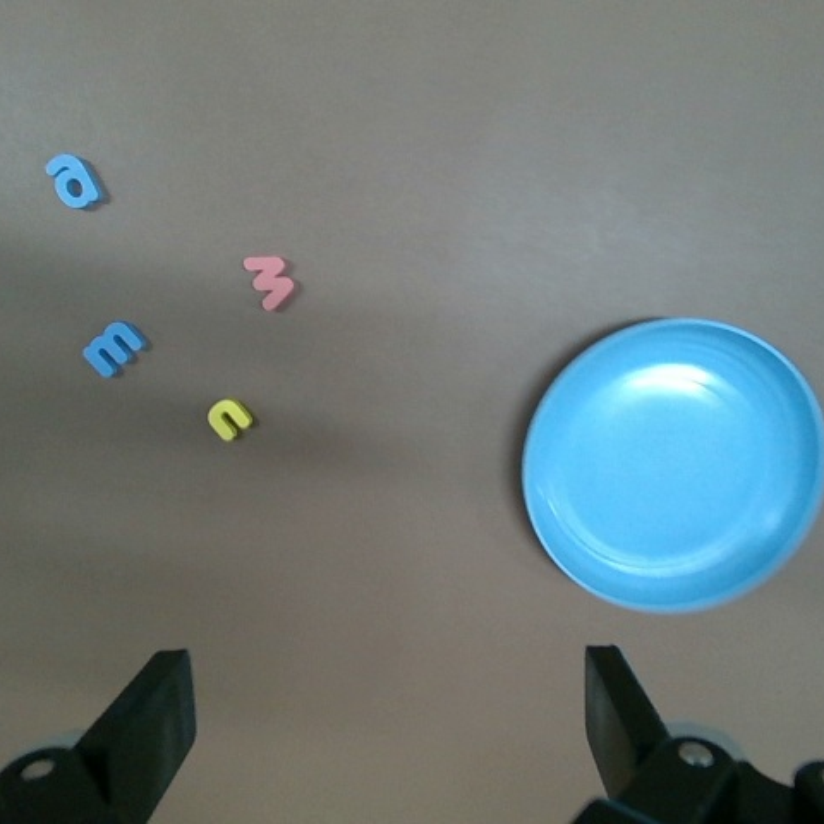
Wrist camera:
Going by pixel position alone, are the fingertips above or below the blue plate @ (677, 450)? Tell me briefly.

In the picture, the fingertips are below the blue plate @ (677, 450).

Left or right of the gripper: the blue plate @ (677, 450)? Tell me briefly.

Right!

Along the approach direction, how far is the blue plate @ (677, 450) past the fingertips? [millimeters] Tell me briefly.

284 mm along the approach axis.

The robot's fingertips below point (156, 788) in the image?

No.

